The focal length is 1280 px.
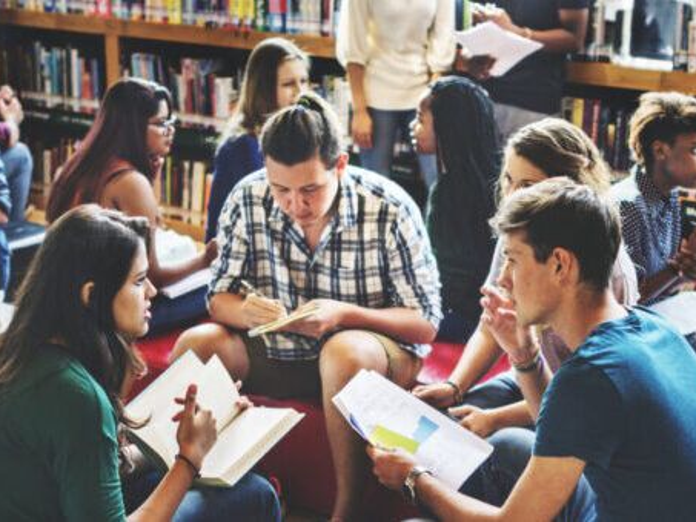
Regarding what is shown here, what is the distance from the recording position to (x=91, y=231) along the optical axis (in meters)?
2.01

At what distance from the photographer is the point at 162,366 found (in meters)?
3.32

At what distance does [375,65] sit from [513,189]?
174cm

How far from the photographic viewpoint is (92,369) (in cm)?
202

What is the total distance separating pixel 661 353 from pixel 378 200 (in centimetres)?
124

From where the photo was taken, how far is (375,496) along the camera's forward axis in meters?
2.95

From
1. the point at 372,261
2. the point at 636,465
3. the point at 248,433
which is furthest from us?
the point at 372,261

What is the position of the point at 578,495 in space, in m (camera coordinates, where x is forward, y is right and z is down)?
(2.31, 0.42, 0.42)

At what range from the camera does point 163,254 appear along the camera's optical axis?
3802mm

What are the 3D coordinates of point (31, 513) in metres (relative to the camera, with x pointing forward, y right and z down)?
(1.96, -0.48, 0.38)

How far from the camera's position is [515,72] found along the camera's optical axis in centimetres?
453

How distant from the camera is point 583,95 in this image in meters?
4.87

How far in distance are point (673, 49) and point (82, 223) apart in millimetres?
2876

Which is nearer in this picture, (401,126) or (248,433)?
(248,433)

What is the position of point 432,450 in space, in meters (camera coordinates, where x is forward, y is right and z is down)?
(2.41, 0.16, 0.36)

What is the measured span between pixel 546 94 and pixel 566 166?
4.99ft

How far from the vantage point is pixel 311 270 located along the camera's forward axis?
10.4ft

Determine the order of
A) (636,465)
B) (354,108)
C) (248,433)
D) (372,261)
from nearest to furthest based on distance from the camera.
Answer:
(636,465) < (248,433) < (372,261) < (354,108)

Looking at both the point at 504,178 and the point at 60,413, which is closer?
the point at 60,413

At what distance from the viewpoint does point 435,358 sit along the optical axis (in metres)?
3.34

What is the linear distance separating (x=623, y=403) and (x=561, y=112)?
2941mm

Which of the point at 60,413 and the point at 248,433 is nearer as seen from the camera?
the point at 60,413

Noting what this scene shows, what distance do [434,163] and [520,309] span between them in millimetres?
2764
